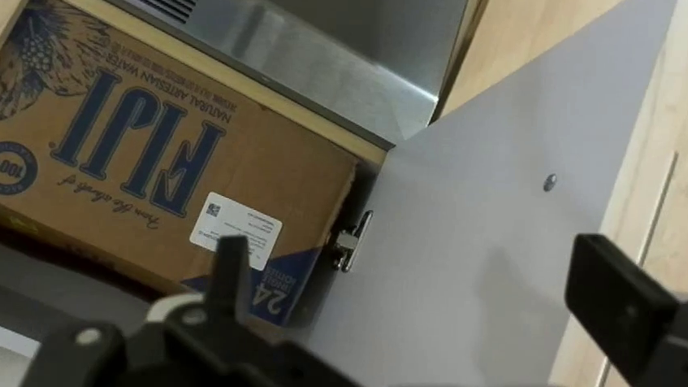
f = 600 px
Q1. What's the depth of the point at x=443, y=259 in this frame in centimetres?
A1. Approximately 35.0 centimetres.

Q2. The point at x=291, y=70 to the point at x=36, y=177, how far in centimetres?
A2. About 25.6 centimetres.

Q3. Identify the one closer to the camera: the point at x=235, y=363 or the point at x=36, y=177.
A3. The point at x=235, y=363 is nearer.

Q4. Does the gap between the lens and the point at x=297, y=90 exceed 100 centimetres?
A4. Nope

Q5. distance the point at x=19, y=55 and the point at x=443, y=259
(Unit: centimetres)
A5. I'd say 41.3 centimetres.

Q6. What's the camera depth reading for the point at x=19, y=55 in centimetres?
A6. That's 51.1 centimetres.

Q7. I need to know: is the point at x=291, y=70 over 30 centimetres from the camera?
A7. Yep

